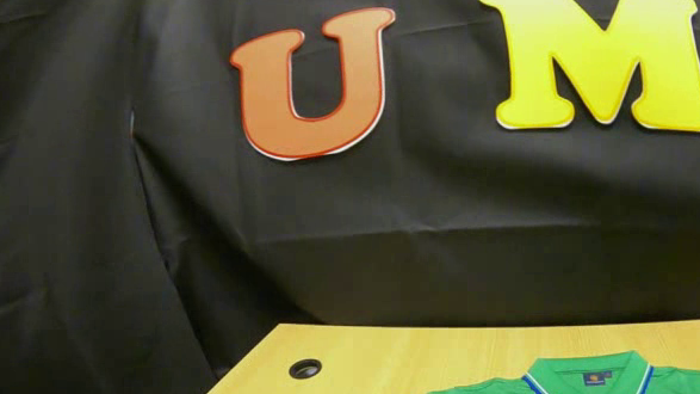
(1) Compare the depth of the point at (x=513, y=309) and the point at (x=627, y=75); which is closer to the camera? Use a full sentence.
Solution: In the comparison between the point at (x=513, y=309) and the point at (x=627, y=75), the closer to the camera is the point at (x=627, y=75).
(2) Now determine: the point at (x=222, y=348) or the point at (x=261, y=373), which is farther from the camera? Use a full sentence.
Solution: Of the point at (x=222, y=348) and the point at (x=261, y=373), the one farther from the camera is the point at (x=222, y=348).
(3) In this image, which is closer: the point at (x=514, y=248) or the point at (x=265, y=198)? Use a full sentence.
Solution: Between the point at (x=514, y=248) and the point at (x=265, y=198), the lens is nearest to the point at (x=514, y=248).
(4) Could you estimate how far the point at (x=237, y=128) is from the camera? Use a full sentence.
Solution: From where the picture was taken, the point at (x=237, y=128) is about 0.662m away.
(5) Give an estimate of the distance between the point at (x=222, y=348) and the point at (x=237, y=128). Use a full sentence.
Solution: The estimated distance from the point at (x=237, y=128) to the point at (x=222, y=348) is 0.494m.
